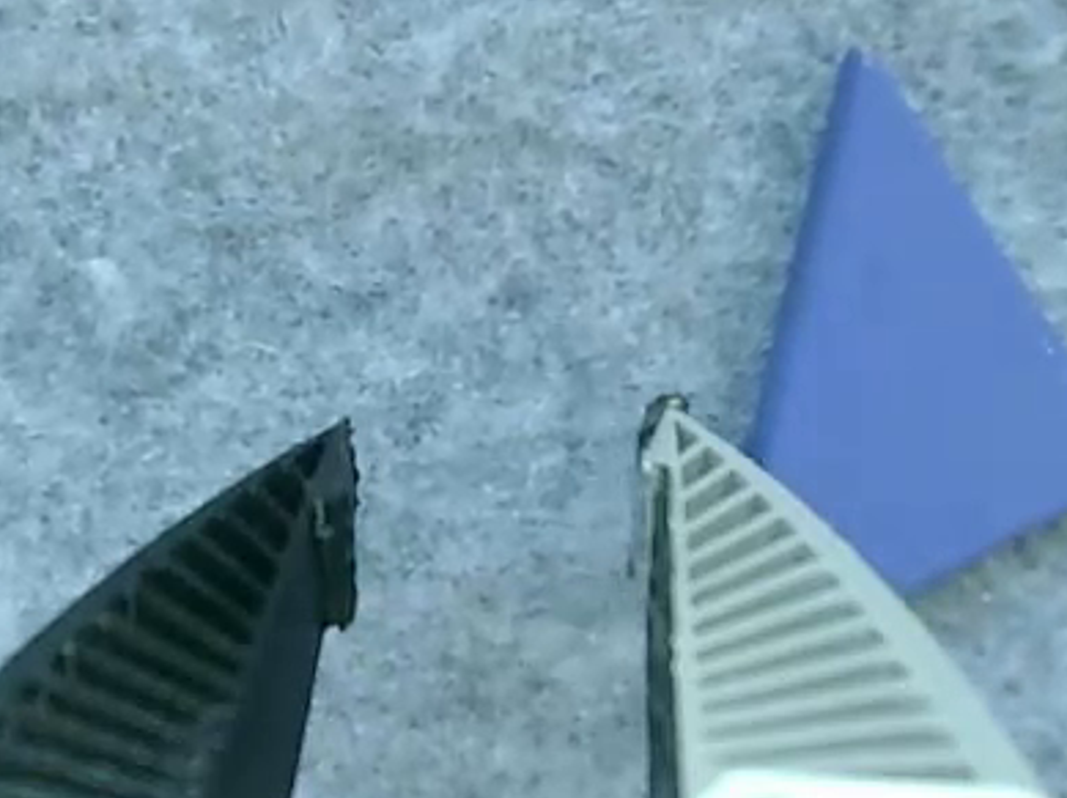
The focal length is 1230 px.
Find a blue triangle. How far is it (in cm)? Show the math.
Position in the image: (931, 418)
Endpoints: (758, 416), (1004, 257)
Size in pixels = sqrt((1004 - 758)^2 + (416 - 257)^2) = 293 px
Physical size ≈ 2.6 cm
Distance = focal length * physical size / size in pixels = 1230 * 2.6 / 293 = 10.9 cm
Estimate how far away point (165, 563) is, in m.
0.10
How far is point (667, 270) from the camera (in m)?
0.13
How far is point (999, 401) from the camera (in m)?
0.12
